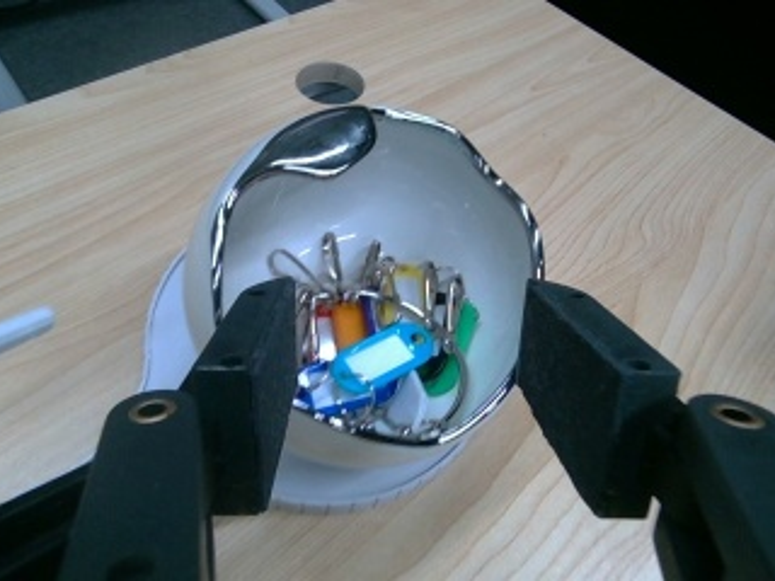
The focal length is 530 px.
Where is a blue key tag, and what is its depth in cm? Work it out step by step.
Pixel: (391, 352)
Endpoints: (372, 337), (393, 378)
Span in the image = sqrt((393 - 372)**2 + (378 - 337)**2) = 46 px
Real span ~ 1.9 cm
Depth = focal length * real span / span in the image = 530 * 1.9 / 46 = 21.9 cm
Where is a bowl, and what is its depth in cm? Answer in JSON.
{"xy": [366, 175], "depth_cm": 23.6}
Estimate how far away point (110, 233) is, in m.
0.285
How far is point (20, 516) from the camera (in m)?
0.060
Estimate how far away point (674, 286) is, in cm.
31.2
